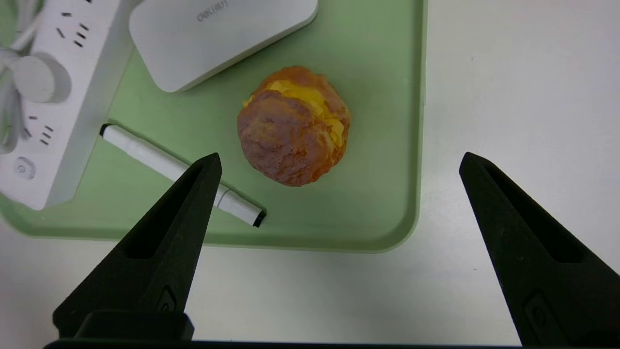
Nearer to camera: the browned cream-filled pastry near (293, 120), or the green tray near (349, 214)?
The browned cream-filled pastry
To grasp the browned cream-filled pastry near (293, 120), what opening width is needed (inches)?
2.8 in
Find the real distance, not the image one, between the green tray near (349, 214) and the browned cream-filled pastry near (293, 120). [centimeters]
9.9 cm
